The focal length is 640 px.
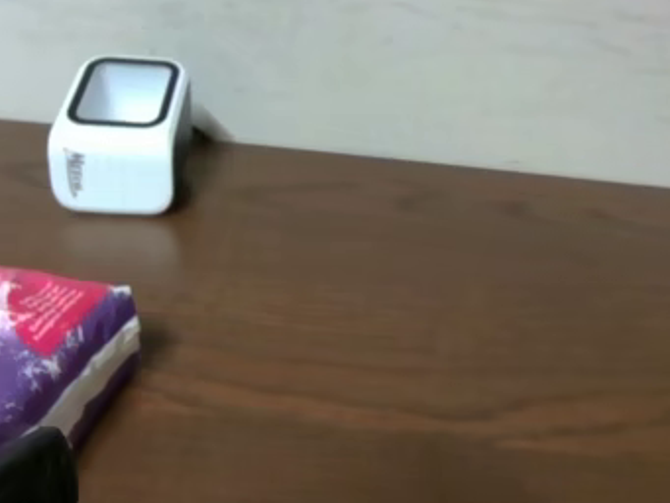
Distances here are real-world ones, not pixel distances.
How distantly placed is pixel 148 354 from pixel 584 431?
238 millimetres

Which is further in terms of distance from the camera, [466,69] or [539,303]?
[466,69]

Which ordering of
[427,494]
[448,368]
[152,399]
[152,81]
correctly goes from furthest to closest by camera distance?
1. [152,81]
2. [448,368]
3. [152,399]
4. [427,494]

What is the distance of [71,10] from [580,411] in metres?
0.53

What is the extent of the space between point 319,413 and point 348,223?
0.656 ft

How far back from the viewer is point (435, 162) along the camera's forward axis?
601mm

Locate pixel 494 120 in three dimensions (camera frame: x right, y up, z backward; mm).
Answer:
(146, 119, -572)

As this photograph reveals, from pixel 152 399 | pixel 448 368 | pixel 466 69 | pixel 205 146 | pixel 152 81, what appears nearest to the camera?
pixel 152 399

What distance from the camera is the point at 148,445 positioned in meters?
0.31

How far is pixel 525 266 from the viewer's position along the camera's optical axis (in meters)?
0.45

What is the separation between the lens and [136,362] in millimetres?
345

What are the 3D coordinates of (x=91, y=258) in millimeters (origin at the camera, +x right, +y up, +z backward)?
(-163, -5, -444)

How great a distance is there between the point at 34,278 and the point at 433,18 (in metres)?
0.38

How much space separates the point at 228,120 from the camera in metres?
0.61

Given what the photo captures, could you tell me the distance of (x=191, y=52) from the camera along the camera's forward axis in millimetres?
578

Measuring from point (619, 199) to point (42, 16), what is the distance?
1.757 feet

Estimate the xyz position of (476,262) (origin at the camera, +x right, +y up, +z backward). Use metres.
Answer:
(0.103, -0.008, -0.453)

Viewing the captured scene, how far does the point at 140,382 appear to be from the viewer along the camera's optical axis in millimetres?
344

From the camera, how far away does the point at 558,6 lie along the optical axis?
51.4cm

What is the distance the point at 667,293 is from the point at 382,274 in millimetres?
199

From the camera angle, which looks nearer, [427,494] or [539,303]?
[427,494]

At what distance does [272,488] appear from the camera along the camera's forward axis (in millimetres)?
287

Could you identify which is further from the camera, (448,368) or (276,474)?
(448,368)
